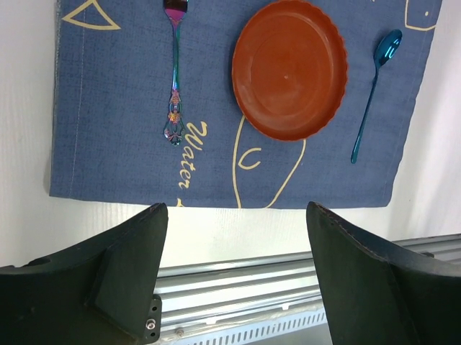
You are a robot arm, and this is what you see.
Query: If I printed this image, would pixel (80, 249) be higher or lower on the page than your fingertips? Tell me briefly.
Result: Pixel (80, 249) is lower in the image.
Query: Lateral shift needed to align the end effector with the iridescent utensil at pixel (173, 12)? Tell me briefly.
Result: Just about 6.8 cm to the left.
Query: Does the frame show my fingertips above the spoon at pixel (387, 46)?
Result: No.
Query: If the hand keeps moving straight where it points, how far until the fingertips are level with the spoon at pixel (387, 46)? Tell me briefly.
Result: Close to 33.7 cm.
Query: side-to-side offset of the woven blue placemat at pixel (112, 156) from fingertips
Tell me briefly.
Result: Close to 13.7 cm to the left.
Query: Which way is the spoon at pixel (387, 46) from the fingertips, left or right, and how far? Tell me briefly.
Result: That's 22.7 cm to the right.
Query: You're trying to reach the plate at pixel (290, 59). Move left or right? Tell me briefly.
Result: That's right.
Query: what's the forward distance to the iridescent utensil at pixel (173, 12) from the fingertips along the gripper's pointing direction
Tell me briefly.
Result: I'd say 24.4 cm.
